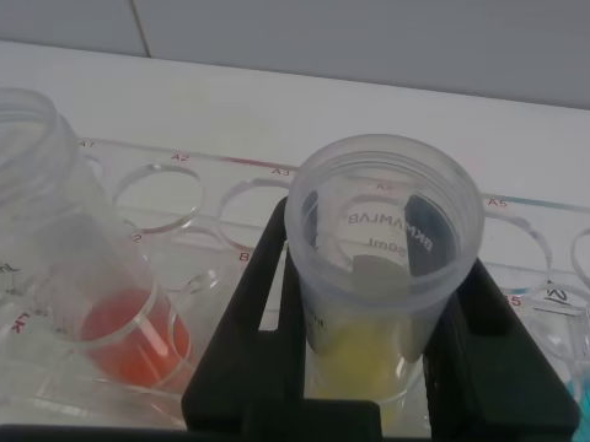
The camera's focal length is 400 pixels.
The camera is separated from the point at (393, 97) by 288 mm.
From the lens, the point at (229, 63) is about 327 mm away.
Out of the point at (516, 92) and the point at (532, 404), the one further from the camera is the point at (516, 92).
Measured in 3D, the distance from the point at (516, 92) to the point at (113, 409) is 315 mm.
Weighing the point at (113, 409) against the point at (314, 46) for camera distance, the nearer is the point at (113, 409).
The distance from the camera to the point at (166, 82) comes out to 319 mm.
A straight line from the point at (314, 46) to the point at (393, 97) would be 71 mm long.
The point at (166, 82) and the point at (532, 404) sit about 323 mm from each other.
